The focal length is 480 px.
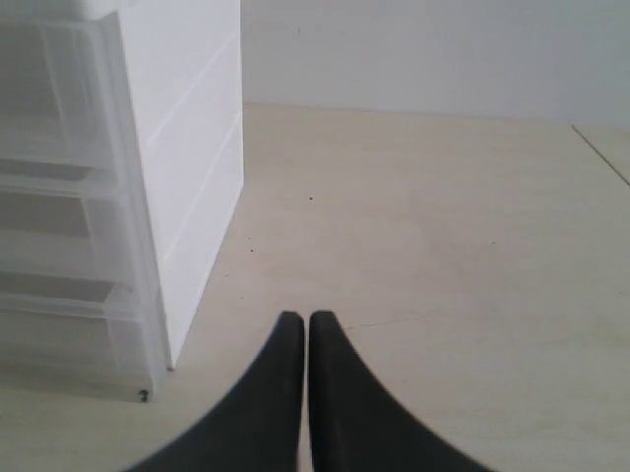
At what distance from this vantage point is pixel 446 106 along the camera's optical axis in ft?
2.056

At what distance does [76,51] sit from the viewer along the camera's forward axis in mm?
160

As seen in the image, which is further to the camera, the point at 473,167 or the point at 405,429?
the point at 473,167

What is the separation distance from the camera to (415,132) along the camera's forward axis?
1.895 ft

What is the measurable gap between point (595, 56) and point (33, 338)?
2.066ft

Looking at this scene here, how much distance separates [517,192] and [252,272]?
27.4 centimetres

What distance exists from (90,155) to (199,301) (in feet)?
0.500

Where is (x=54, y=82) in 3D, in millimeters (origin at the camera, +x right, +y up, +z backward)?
(-87, 45, -165)

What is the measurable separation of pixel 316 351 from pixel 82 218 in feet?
0.462

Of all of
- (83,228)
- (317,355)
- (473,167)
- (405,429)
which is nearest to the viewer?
(405,429)

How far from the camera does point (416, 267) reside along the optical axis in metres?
0.355

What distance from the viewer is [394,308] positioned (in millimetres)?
316

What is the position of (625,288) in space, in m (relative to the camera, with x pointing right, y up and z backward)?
(0.222, -0.052, -0.349)

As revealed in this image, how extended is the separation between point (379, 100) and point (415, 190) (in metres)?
0.213

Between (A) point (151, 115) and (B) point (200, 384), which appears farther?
(B) point (200, 384)

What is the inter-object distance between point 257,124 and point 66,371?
1.227ft

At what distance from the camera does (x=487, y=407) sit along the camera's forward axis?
0.255 metres

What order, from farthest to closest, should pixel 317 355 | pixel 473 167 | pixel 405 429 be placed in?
pixel 473 167
pixel 317 355
pixel 405 429

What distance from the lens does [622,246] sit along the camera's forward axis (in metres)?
0.395

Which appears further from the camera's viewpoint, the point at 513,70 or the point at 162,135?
the point at 513,70

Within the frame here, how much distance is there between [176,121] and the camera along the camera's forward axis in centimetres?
23.7

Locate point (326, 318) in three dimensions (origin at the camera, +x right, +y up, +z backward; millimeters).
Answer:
(3, -24, -113)

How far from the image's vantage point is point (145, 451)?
0.224 meters
